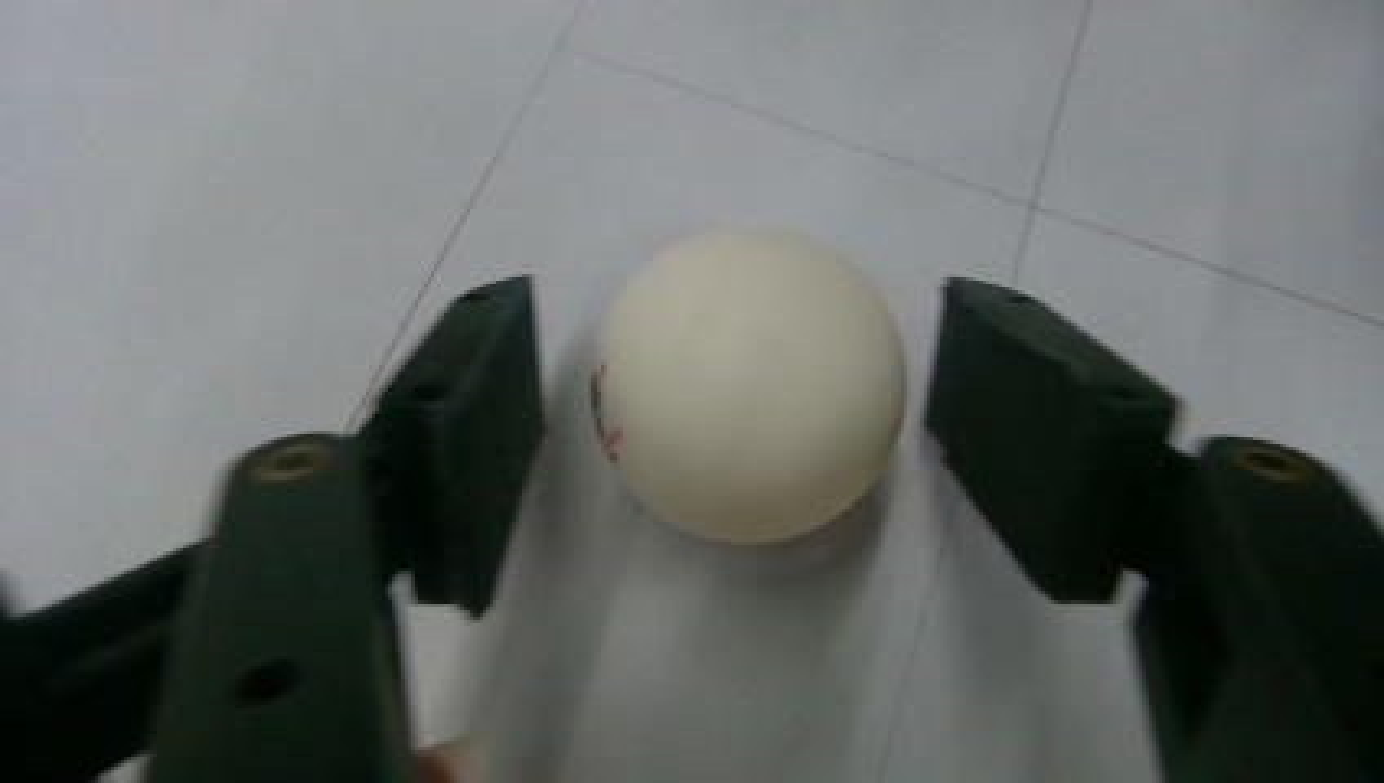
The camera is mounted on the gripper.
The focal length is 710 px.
Is the white ball more than 0.69 inches wide, edge to edge? yes
Give me the range from the camera to the white ball. In inches, please. 3.0 inches
